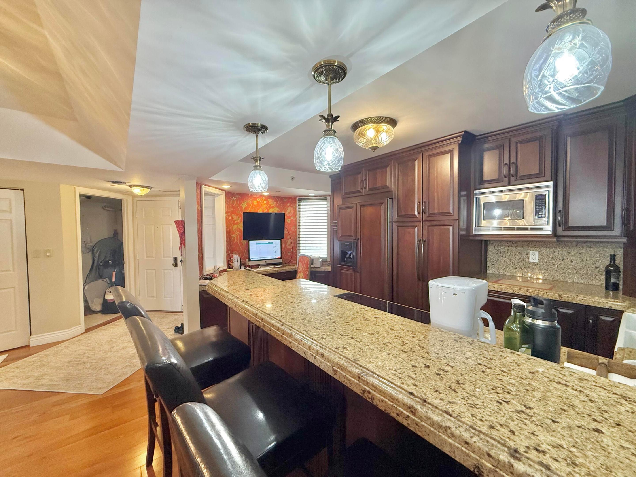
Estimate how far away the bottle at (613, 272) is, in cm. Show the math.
Endpoints: (612, 253), (612, 290)
True span ≈ 32.3 cm
Apparent span = 290 - 253 = 37 px
Focal length ≈ 260 px
Distance = focal length × true span / apparent span = 260 × 32.3 / 37 = 227.0 cm
